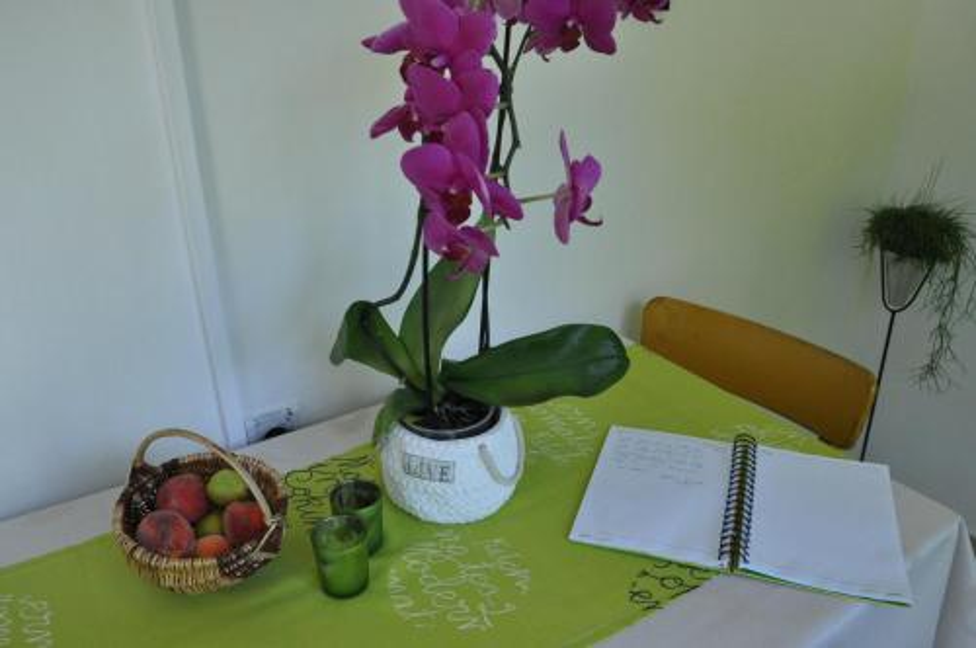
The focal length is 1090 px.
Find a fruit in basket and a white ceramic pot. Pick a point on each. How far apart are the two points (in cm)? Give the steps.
Fruit in basket: pixel (166, 535), depth ≈ 97.1 cm
White ceramic pot: pixel (453, 471), depth ≈ 105.5 cm
Difference in the image plane ≈ 25.7 cm
Depth difference = 105.5 − 97.1 = 8.4 cm
Total distance = √(difference in the image plane² + depth difference²) = √(25.7² + 8.4²) = 27.0 cm
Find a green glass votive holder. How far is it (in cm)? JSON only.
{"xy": [342, 555], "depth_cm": 97.7}
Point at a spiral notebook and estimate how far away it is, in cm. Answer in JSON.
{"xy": [746, 514], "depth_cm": 108.2}
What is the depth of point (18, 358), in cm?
109.8
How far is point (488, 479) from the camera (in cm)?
107.4
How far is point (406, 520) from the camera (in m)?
1.10
